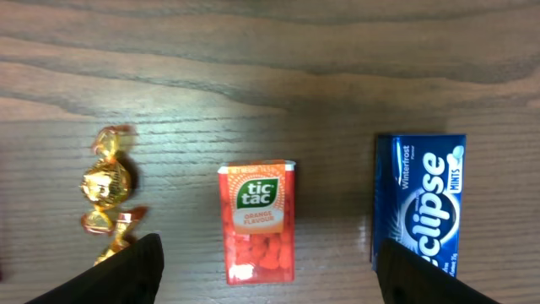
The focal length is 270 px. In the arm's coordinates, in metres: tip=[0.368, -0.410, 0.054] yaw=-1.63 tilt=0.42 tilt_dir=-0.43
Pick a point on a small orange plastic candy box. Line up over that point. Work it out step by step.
Small orange plastic candy box: pixel (256, 181)
Going straight down, the gripper lands at: (256, 217)
Gap right in the image: about 0.000 m
Gap up in the image: about 0.018 m
Image right, in the arm's axes = (cos(yaw), sin(yaw)) = (cos(-1.63), sin(-1.63)) = (-0.059, -0.998)
Image up, in the arm's axes = (-sin(yaw), cos(yaw)) = (0.998, -0.059)
Move = gap right * image right + gap up * image up = 0.000 * (-0.059, -0.998) + 0.018 * (0.998, -0.059) = (0.018, -0.001) m
New position = tip + move = (0.368, -0.410) + (0.018, -0.001) = (0.386, -0.411) m
Length of the move = sqrt(0.018^2 + (-0.001)^2) = 0.018 m
Lined up already (within 0.02 m)? 0.018 < 0.02, so yes
